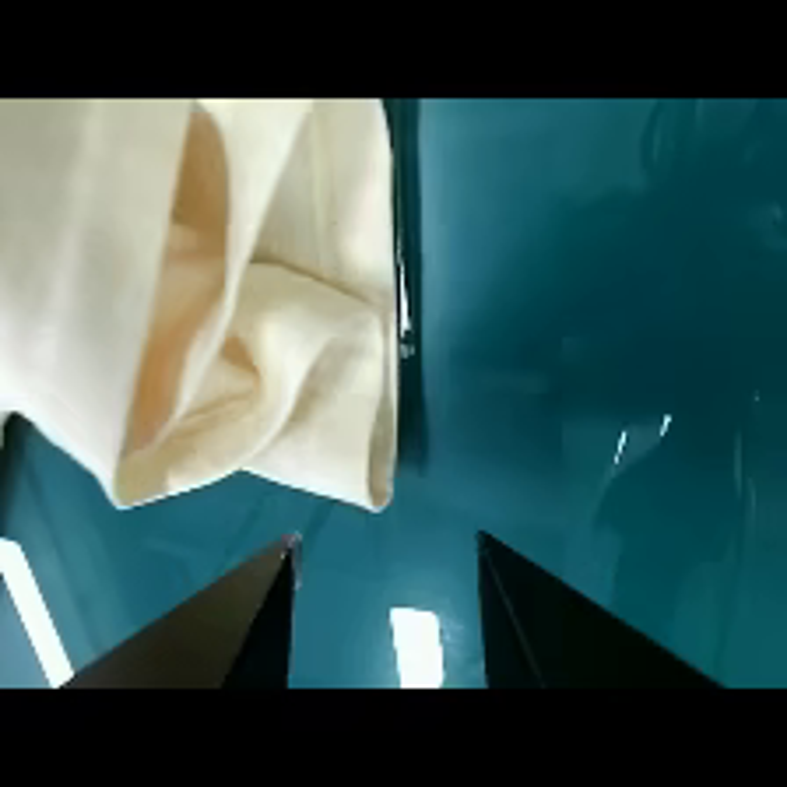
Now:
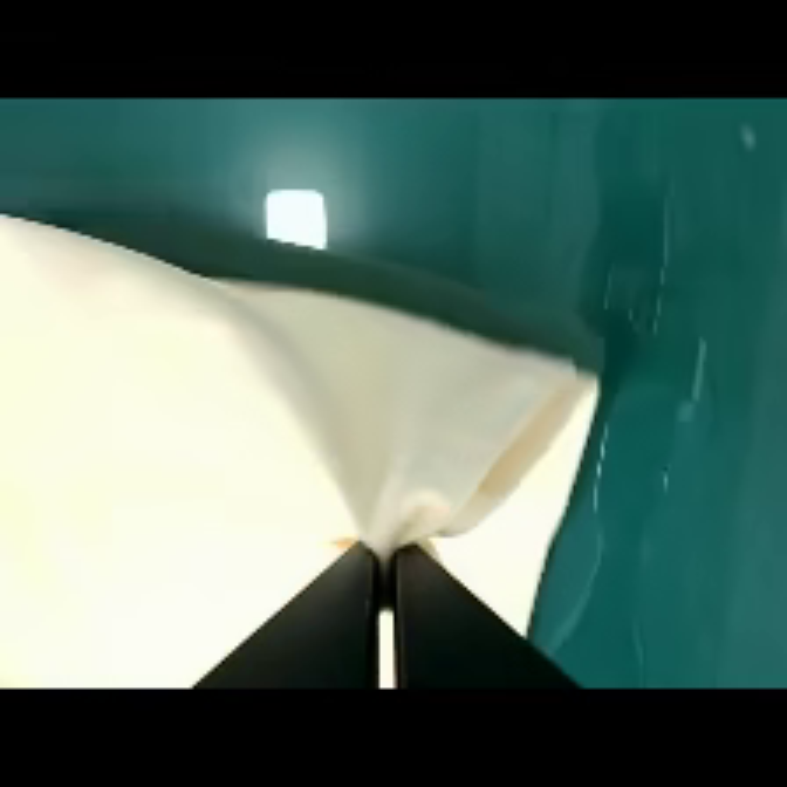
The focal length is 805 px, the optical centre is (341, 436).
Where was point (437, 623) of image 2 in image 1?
on the gripper
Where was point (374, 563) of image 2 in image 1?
on the gripper
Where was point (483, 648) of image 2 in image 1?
on the gripper
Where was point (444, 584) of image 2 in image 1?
on the gripper
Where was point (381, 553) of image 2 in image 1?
on the gripper
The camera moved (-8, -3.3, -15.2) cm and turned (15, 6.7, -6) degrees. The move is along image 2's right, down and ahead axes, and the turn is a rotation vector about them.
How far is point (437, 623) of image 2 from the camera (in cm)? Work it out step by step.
In image 1: it moves with the camera, so can't triangulate
Estimated depth: about 12.2 cm
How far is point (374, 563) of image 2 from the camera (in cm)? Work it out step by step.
In image 1: it moves with the camera, so can't triangulate
Estimated depth: about 15.0 cm
